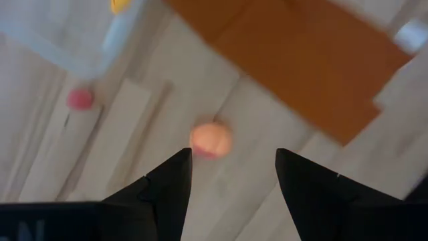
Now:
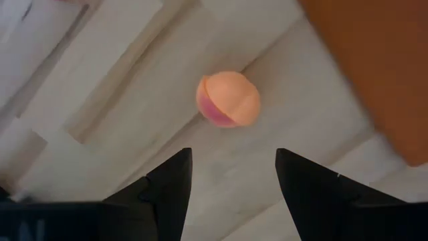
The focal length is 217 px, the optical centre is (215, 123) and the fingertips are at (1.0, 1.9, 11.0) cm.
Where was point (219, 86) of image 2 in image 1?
[202, 135]
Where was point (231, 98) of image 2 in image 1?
[211, 141]
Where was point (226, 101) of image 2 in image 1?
[209, 143]
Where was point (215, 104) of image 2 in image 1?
[203, 147]
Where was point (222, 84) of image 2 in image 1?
[203, 134]
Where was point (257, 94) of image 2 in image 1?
[227, 132]
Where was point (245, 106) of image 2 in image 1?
[222, 143]
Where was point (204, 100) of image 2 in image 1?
[196, 146]
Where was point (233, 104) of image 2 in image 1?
[214, 144]
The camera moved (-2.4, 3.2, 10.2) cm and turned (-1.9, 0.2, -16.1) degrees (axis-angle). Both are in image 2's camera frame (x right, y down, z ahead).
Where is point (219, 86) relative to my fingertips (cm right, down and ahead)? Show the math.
Same point in image 1: (202, 135)
Lens distortion: small
Corrected for the turn = (202, 135) rotated by (1.9, -0.2, 16.1) degrees = (199, 124)
Shift in y = 124 - 86 = 38 px
Pixels from centre = 124 - 123 = 1 px
Depth = (focal length * move down - pixels from centre * move ahead) / shift = (217 * 3.2 - 1 * 10.2) / 38 = (694.4 - 10.2) / 38 = 684.2 / 38 = 18.0 cm
Right of the camera = (x - centre x) * depth / focal length = (219 - 215) * 18.0 / 217 = 0.3 cm
Down from the camera = (y - centre y) * depth / focal length = (86 - 123) * 18.0 / 217 = -3.1 cm
From the fingertips = (right, down, depth) - fingertips = (0.3, -3.1, 18.0) - (1.0, 1.9, 11.0) = (-0.7, -5.0, 7.0) cm
Would closing now pinch that exact spot? no
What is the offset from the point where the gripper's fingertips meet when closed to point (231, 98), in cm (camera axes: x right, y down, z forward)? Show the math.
Same point in image 1: (211, 141)
Lens distortion: small
Corrected for the turn = (211, 141) rotated by (1.9, -0.2, 16.1) degrees = (206, 132)
Shift in y = 132 - 98 = 34 px
Pixels from centre = 132 - 123 = 9 px
Depth = (focal length * move down - pixels from centre * move ahead) / shift = (217 * 3.2 - 9 * 10.2) / 34 = (694.4 - 91.8) / 34 = 602.6 / 34 = 17.7 cm
Right of the camera = (x - centre x) * depth / focal length = (231 - 215) * 17.7 / 217 = 1.3 cm
Down from the camera = (y - centre y) * depth / focal length = (98 - 123) * 17.7 / 217 = -2.0 cm
From the fingertips = (right, down, depth) - fingertips = (1.3, -2.0, 17.7) - (1.0, 1.9, 11.0) = (0.3, -3.9, 6.7) cm
Would closing now pinch that exact spot? no
